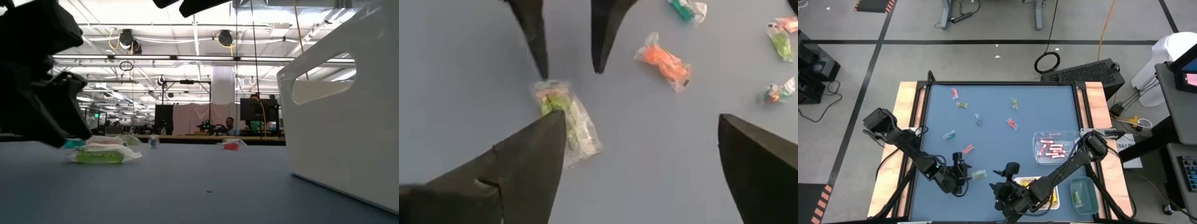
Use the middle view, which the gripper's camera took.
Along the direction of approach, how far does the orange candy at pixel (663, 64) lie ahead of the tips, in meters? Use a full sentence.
Along the gripper's pointing direction, the orange candy at pixel (663, 64) lies ahead of the fingertips by 0.224 m.
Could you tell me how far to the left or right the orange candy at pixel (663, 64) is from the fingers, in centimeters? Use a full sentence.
The TCP must translate sideways to align with the orange candy at pixel (663, 64), by 4.0 cm right.
